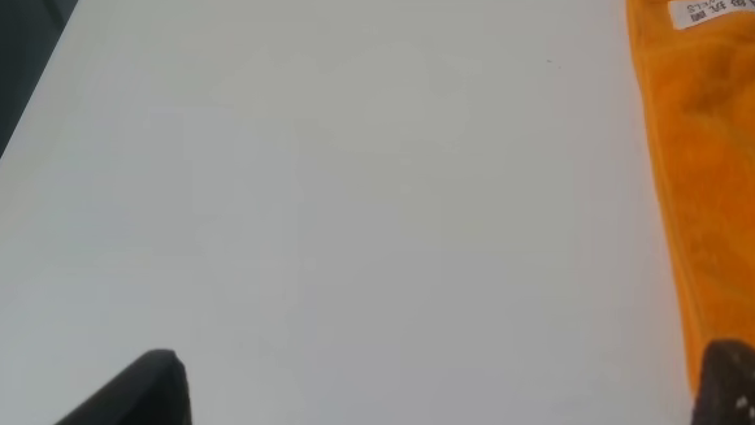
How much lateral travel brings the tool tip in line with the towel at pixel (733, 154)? Right 184 mm
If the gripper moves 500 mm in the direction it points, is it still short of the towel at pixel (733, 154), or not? No
